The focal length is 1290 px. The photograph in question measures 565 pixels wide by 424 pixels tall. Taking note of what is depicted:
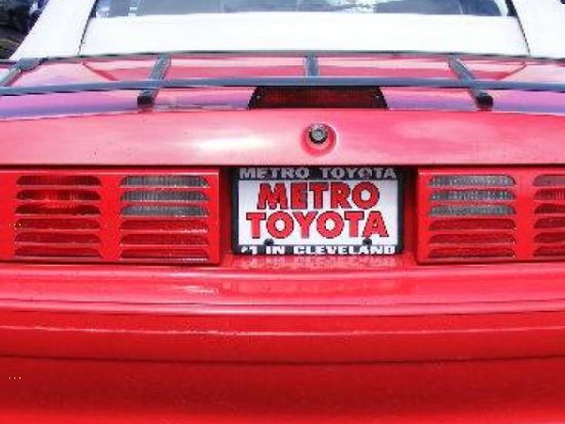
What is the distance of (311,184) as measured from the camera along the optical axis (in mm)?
2954

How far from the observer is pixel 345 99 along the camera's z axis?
9.83ft

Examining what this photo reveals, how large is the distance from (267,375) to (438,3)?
5.95 ft

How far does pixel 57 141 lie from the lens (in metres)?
2.95

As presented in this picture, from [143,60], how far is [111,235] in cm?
86

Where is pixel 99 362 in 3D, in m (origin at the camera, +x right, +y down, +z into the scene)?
(-0.41, 0.34, 2.89)

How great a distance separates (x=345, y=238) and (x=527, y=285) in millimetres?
425

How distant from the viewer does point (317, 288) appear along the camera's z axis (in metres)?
2.88

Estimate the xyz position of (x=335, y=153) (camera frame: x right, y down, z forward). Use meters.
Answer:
(0.12, -0.13, 2.88)

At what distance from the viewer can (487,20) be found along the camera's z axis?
4.12m

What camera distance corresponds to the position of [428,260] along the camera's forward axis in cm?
294

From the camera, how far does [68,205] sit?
117 inches

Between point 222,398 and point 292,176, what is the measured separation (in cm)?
53

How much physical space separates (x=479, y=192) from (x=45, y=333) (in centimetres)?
103

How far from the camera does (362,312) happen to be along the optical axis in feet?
9.33

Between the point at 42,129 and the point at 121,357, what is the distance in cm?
56

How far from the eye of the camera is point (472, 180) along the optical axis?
296 cm

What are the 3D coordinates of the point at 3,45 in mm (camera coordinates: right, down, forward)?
(-3187, -1902, 14848)
